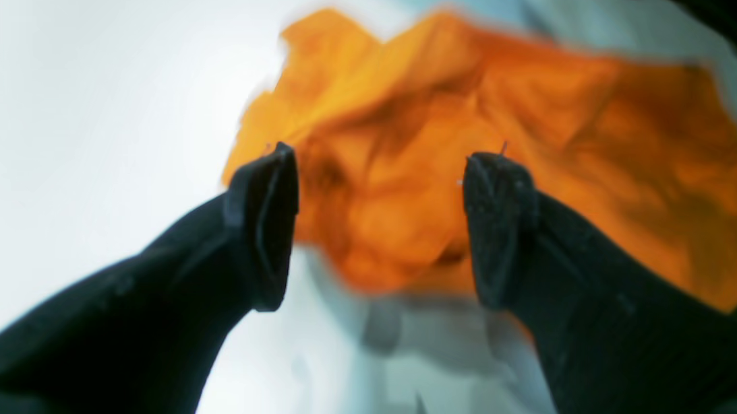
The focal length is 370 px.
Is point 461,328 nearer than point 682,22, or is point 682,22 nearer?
point 461,328

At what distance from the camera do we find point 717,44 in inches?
14.25

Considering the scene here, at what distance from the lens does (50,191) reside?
19.8cm

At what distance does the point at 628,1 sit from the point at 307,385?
0.448 meters

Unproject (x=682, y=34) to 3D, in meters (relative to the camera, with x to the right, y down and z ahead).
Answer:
(0.320, -0.176, 0.353)

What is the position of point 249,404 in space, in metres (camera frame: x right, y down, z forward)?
(-0.059, 0.098, 0.185)

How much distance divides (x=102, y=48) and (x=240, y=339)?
196 millimetres

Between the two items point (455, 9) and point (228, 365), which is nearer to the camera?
point (228, 365)

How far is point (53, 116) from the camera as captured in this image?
0.690 feet

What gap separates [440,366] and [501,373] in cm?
3.8

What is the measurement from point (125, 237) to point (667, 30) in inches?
19.46

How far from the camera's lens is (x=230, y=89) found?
0.777ft

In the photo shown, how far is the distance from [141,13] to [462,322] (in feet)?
0.930

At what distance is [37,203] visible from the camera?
0.195 meters

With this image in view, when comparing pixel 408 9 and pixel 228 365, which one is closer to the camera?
pixel 228 365

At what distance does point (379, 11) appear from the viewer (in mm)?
282

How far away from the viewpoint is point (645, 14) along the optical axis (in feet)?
1.152

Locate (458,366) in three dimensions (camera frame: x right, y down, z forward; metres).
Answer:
(0.052, 0.092, 0.209)

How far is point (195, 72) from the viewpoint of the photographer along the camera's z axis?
0.236m

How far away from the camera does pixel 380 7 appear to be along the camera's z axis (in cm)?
28.3

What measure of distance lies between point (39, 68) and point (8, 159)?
0.192ft
